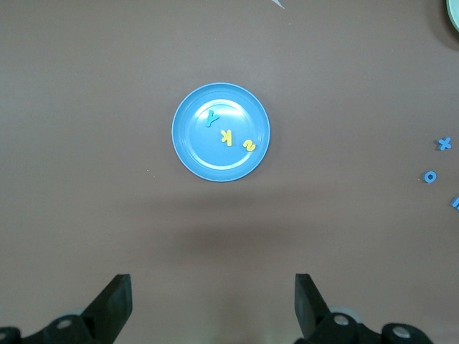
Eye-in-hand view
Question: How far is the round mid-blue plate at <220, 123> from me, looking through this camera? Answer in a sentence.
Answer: It's about 0.572 m away.

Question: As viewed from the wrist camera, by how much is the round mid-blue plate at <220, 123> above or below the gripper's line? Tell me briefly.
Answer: Target offset 0.132 m up.

